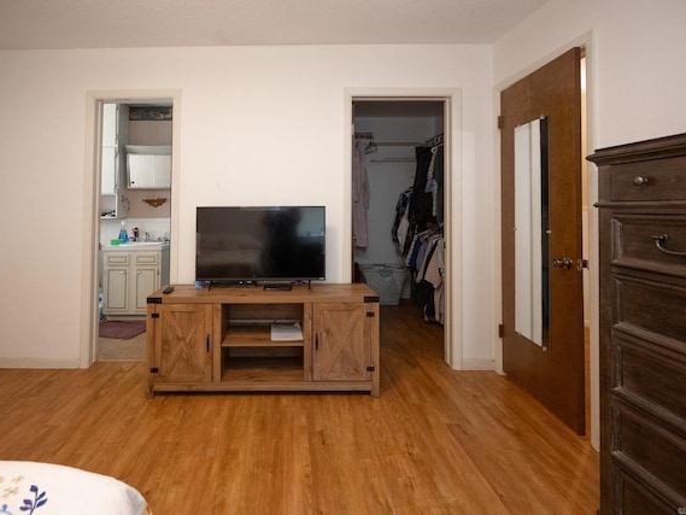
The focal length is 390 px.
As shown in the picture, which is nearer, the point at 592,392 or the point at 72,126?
the point at 592,392

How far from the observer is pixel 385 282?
5.04m

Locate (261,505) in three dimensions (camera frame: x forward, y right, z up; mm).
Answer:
(1451, -312, -940)

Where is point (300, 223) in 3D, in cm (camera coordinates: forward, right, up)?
(265, -29, 23)

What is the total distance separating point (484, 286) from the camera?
293 cm

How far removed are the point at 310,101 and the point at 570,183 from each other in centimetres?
182

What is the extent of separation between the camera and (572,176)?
208 cm

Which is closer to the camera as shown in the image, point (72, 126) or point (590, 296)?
point (590, 296)

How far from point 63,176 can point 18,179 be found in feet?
1.10

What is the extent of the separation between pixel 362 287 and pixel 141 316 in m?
2.91

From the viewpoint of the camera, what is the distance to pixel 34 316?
285 cm

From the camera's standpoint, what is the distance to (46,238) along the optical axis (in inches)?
112

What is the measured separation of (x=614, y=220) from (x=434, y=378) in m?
1.87

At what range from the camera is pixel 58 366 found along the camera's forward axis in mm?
2847

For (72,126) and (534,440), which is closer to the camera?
(534,440)

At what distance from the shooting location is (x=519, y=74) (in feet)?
8.42

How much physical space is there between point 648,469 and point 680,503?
0.37 ft

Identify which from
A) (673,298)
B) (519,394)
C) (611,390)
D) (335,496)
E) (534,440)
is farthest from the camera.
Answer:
(519,394)

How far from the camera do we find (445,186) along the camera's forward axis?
2.99 metres

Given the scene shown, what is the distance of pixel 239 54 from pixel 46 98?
1.50 metres

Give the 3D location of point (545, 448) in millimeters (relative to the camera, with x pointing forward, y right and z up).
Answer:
(1898, 976, -920)

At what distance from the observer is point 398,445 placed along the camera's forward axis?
74.3 inches

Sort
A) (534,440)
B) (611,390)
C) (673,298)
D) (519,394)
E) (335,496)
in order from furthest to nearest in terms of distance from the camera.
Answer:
(519,394), (534,440), (335,496), (611,390), (673,298)
